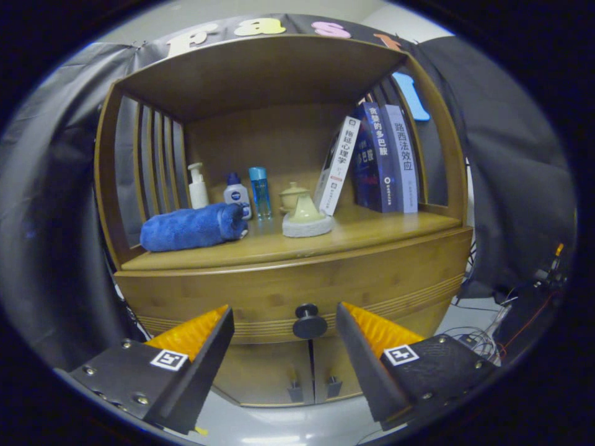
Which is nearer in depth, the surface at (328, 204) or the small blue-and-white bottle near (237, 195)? the surface at (328, 204)
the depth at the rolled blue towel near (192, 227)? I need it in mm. 264 mm
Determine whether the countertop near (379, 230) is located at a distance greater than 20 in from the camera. no
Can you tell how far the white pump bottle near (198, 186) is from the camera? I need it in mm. 449 mm
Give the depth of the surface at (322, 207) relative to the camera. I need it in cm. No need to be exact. 41 cm
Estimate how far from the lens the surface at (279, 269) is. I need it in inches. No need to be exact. 8 in
